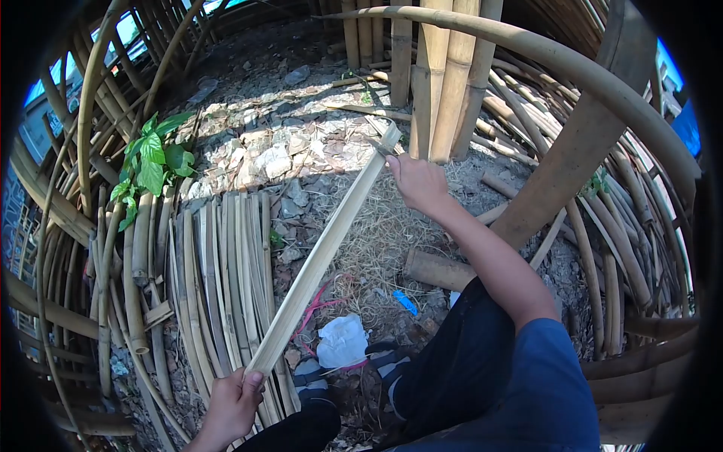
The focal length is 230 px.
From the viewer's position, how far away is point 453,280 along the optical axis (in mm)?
619

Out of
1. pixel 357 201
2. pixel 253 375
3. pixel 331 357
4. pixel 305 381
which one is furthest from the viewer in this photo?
pixel 331 357

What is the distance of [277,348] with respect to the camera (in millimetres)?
274

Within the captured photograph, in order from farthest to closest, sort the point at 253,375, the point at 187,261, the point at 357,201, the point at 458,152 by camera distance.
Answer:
the point at 458,152 → the point at 187,261 → the point at 357,201 → the point at 253,375

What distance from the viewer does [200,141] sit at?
1051mm

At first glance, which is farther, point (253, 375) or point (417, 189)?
point (417, 189)

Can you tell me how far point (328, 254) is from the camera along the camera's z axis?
336mm

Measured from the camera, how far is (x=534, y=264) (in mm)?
588

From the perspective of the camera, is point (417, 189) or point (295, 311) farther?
point (417, 189)

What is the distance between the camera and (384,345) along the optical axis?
0.603m

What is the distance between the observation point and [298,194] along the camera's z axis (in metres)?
0.847

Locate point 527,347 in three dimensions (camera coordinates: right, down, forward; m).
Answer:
(0.199, 0.136, 0.192)

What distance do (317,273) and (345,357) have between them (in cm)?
39.9

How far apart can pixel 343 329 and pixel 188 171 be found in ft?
3.032

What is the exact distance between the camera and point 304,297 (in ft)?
1.004

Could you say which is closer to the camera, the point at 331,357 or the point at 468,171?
the point at 331,357

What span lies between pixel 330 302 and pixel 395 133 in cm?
50.2

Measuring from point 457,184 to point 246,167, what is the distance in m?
0.890

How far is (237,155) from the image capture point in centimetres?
97.0

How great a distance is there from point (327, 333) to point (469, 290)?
40.2 cm

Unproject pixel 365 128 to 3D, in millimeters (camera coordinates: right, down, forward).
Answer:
(37, -493, 1035)

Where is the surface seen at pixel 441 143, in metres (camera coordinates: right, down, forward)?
(0.313, -0.331, 0.789)

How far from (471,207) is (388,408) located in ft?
2.381
